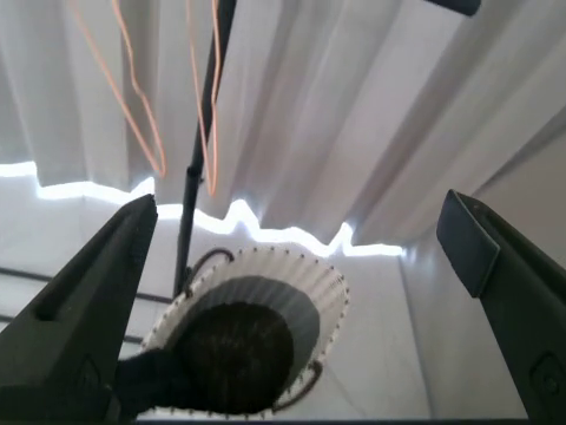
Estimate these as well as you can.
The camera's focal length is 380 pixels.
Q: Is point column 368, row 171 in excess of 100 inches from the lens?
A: No.
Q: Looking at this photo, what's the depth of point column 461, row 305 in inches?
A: 51
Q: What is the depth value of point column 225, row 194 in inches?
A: 53
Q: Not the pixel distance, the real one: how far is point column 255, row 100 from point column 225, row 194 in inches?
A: 16
